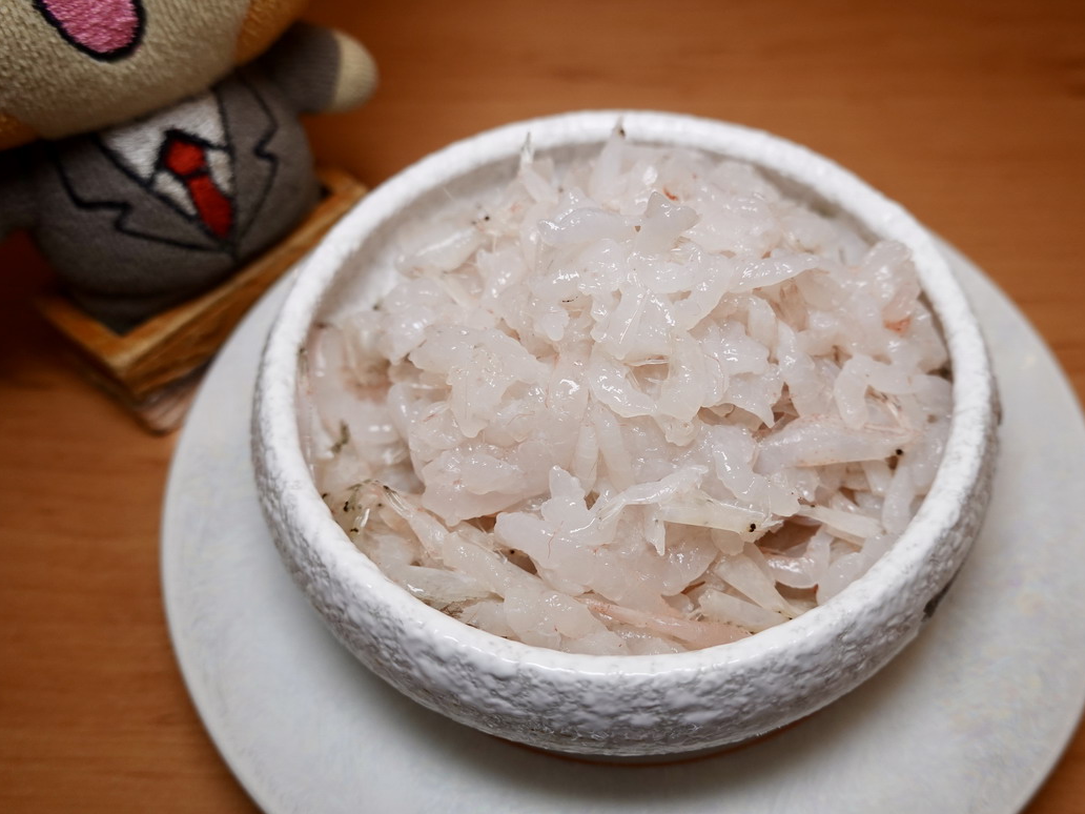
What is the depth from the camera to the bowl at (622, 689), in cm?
17.9
